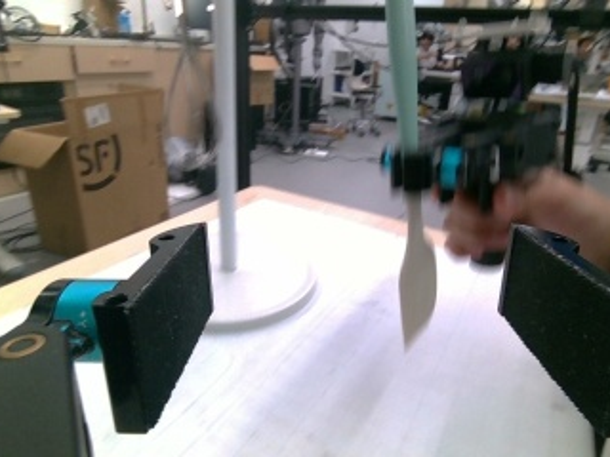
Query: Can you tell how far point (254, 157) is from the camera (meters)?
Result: Approximately 3.360 meters.
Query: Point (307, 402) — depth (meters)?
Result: Approximately 0.326 meters.
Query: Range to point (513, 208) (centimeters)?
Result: Approximately 25.0 centimeters.
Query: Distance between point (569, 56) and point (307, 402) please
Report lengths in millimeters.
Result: Approximately 295 millimeters.
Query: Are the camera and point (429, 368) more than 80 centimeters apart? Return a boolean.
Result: False
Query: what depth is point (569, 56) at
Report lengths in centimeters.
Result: Approximately 22.9 centimeters.
